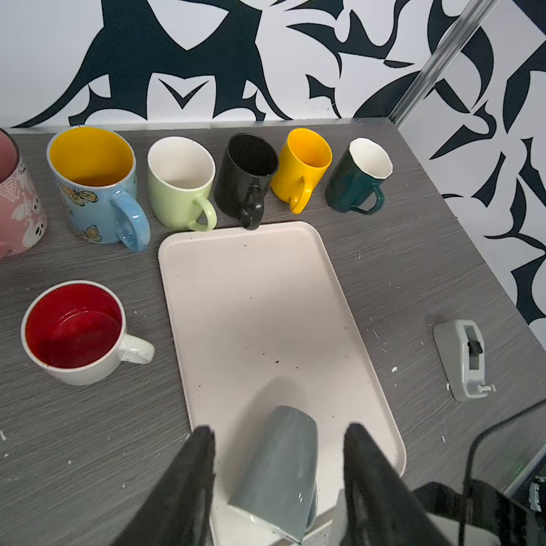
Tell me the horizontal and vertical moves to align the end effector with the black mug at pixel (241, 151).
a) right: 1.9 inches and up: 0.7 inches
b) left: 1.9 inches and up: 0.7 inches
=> b) left: 1.9 inches and up: 0.7 inches
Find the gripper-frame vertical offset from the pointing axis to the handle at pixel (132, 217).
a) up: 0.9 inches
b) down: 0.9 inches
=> b) down: 0.9 inches
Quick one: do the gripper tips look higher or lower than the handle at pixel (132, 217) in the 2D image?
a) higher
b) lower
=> b) lower
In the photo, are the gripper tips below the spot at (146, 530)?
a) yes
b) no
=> b) no
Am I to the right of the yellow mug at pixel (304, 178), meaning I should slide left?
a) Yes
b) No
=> b) No
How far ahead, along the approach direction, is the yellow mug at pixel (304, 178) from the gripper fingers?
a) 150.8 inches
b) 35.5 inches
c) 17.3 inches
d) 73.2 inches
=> c) 17.3 inches
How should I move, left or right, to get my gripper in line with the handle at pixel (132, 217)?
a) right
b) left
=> b) left
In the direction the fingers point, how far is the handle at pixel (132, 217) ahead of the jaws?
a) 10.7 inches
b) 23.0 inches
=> a) 10.7 inches
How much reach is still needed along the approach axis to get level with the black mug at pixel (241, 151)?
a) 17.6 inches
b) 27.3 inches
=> a) 17.6 inches
